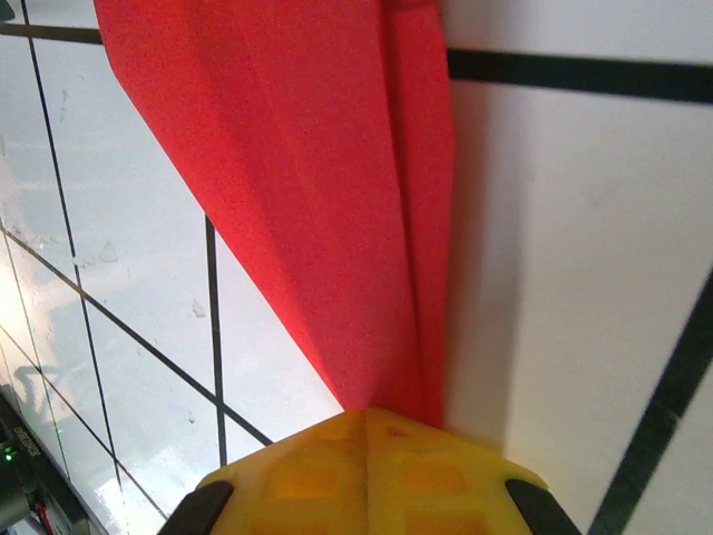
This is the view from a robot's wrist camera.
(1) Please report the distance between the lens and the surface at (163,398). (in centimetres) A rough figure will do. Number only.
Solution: 16
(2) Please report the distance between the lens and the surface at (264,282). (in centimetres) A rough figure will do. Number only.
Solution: 10
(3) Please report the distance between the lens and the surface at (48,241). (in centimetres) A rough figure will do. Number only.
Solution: 20
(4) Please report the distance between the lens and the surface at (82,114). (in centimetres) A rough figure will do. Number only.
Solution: 14
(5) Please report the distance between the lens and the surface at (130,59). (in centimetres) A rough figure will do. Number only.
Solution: 11
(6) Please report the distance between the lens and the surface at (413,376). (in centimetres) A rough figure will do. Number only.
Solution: 8
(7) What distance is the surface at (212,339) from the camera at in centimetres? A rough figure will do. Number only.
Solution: 13
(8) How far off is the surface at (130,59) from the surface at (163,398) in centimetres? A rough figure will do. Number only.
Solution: 12
